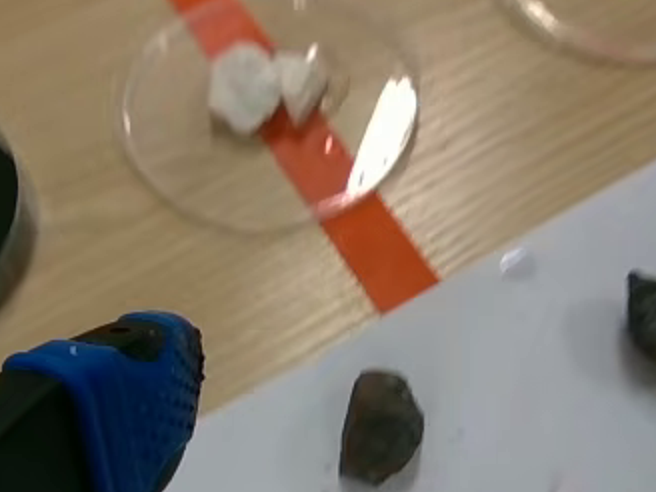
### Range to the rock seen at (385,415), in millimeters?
Roughly 184 millimeters.

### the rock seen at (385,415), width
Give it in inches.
Approximately 0.7 inches.

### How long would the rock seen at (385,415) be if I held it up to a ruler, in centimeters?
Looks like 2.7 centimeters.

